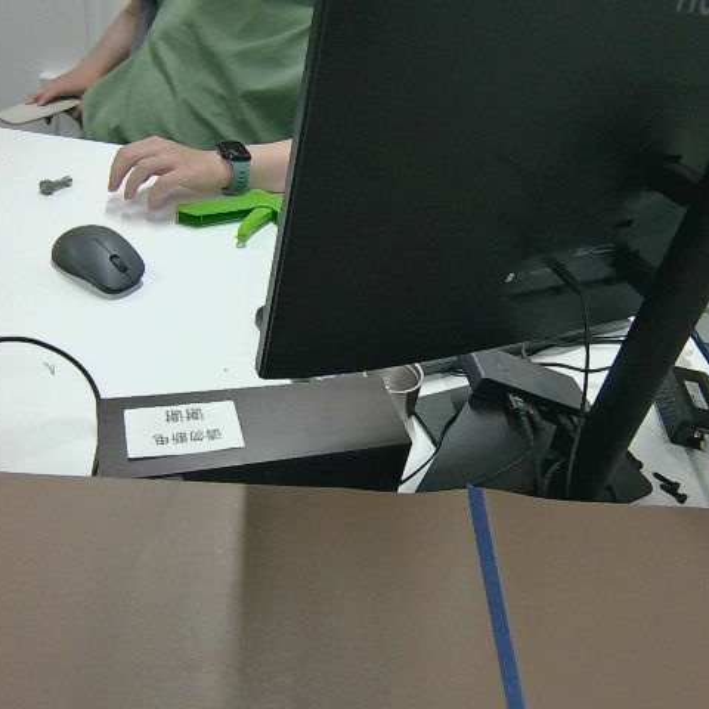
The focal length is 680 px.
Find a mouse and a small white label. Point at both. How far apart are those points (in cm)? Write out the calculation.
Mouse: at (90, 251), depth ≈ 70.8 cm
Small white label: at (179, 429), depth ≈ 49.5 cm
Offset in the image plane ≈ 22.5 cm
Depth offset = 70.8 − 49.5 = 21.3 cm
Total distance = √(offset in the image plane² + depth offset²) = √(22.5² + 21.3²) = 31.0 cm
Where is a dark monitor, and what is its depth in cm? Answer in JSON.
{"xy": [488, 144], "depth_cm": 39.4}
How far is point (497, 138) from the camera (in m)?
0.393
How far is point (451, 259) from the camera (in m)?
0.448
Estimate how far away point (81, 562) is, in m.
0.364
